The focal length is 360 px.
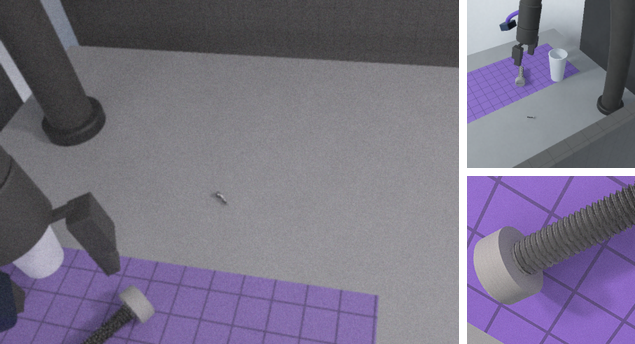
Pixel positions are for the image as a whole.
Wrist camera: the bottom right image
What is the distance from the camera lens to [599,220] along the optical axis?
16.3 cm

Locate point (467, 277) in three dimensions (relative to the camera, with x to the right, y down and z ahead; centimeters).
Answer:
(-4.9, 1.0, 22.4)

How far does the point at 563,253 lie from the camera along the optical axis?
0.175m

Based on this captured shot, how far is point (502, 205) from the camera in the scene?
20.2 centimetres

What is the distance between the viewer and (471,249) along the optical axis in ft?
0.710

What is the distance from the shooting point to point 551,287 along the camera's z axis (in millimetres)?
212

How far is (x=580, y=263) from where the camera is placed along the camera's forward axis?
0.202m

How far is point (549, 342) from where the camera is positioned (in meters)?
0.226

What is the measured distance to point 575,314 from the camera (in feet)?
0.703

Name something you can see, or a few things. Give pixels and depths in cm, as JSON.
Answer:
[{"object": "bolt", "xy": [557, 242], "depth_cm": 17.2}]
